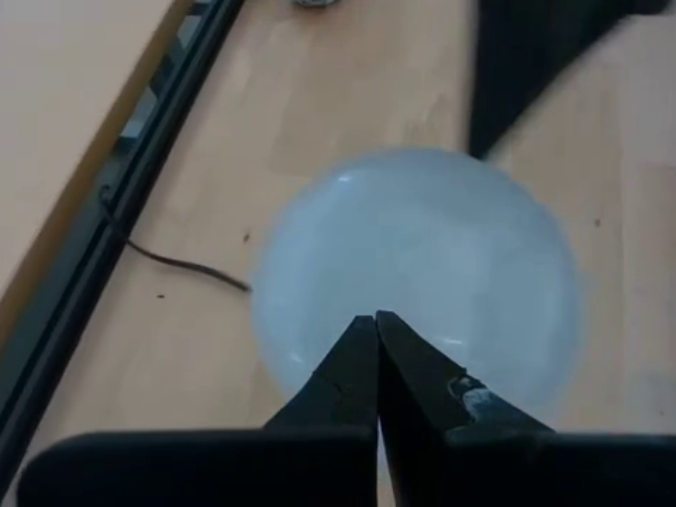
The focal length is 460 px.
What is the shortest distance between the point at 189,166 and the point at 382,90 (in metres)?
0.173

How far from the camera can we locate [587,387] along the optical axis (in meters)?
0.269

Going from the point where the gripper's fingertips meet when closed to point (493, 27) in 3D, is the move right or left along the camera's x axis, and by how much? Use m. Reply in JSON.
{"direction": "right", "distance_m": 0.042}

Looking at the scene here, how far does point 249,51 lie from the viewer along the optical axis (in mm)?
424

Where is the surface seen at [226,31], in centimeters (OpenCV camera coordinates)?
(-10.8, -21.4, 43.8)

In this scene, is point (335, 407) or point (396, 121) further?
point (396, 121)

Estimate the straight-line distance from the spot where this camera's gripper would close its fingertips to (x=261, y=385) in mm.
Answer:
205

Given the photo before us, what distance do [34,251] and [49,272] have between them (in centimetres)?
2.6

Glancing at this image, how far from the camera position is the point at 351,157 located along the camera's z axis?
358 millimetres

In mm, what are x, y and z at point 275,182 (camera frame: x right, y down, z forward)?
(-49, -55, 356)

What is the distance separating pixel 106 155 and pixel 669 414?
453 millimetres

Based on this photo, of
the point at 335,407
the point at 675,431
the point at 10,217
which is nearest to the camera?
the point at 335,407

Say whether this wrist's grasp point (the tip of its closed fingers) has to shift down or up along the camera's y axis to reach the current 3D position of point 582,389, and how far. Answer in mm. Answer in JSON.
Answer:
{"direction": "down", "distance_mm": 61}

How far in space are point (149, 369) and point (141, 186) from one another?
5.77 inches

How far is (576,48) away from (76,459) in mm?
169

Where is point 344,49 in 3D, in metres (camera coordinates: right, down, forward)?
(0.006, -0.184, 0.411)

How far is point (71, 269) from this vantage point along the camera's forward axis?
1.090 feet

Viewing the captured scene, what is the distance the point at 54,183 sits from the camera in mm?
378

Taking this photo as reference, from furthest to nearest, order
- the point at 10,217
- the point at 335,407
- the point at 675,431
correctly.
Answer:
the point at 10,217
the point at 675,431
the point at 335,407

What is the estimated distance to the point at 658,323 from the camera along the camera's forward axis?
0.915 feet

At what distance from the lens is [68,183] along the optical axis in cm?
37.5

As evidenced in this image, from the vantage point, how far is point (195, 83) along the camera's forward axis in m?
0.407

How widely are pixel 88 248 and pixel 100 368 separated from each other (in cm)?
9.1

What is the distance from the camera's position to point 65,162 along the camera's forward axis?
38.6 centimetres

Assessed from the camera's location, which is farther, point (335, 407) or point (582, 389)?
point (582, 389)

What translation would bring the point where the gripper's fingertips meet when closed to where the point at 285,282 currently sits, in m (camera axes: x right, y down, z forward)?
(-0.026, -0.011, 0.038)

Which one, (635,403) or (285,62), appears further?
(285,62)
